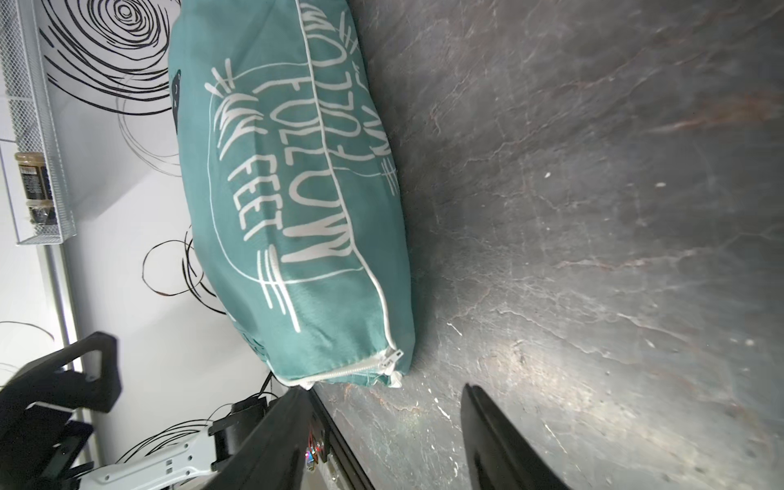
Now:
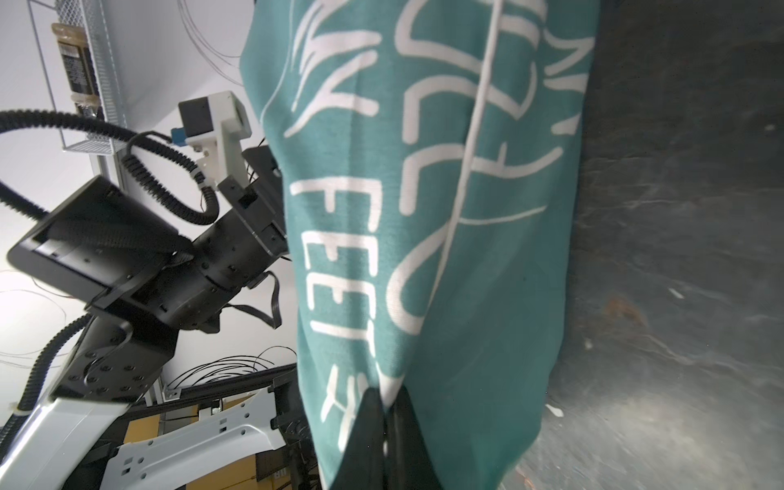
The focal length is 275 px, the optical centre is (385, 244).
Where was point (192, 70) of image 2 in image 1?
[131, 170]
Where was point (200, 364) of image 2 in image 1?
[147, 437]
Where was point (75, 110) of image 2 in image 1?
[29, 213]
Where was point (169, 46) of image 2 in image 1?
[112, 155]
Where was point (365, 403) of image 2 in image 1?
moved
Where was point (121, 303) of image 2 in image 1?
moved
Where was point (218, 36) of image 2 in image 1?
[153, 143]
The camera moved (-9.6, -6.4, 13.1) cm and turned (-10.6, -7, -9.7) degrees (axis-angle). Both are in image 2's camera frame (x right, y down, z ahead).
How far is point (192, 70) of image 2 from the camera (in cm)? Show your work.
In image 1: (131, 170)
Lens distortion: small, but non-square pixels can throw off triangulation
Estimated depth ≈ 45.0 cm
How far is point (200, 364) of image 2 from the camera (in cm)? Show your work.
In image 1: (147, 437)
Lens distortion: small, but non-square pixels can throw off triangulation
Estimated depth ≈ 64.9 cm
